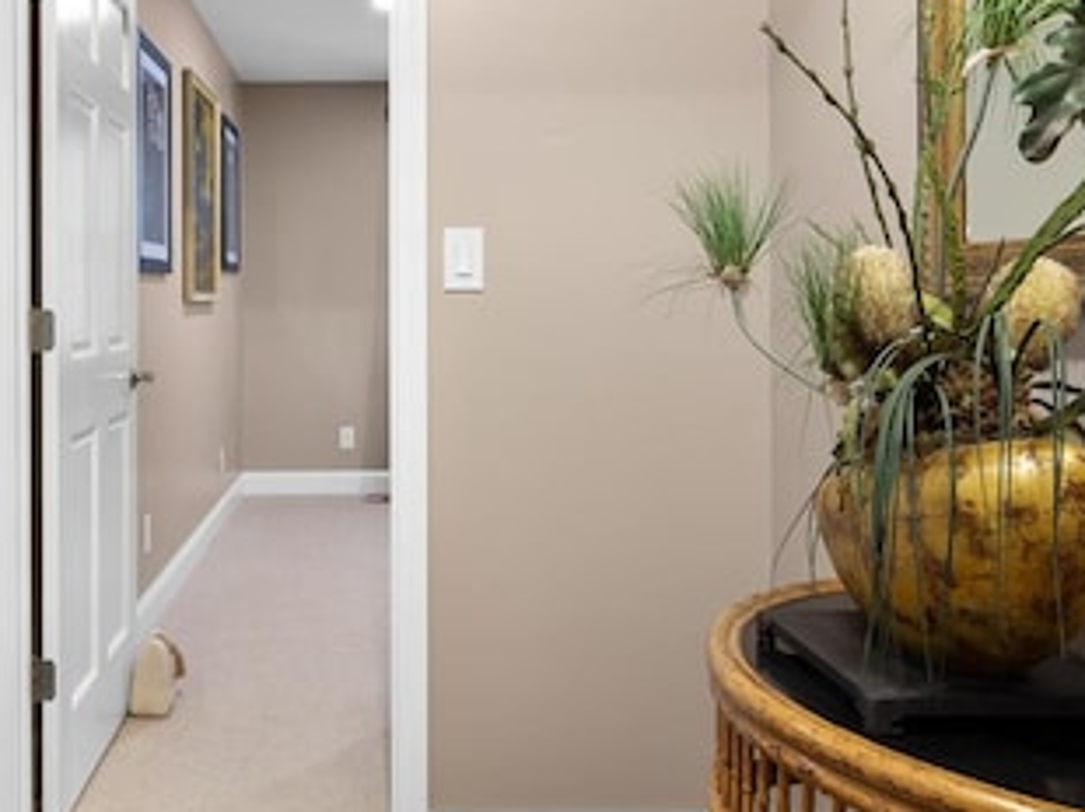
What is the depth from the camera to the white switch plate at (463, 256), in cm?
207.2
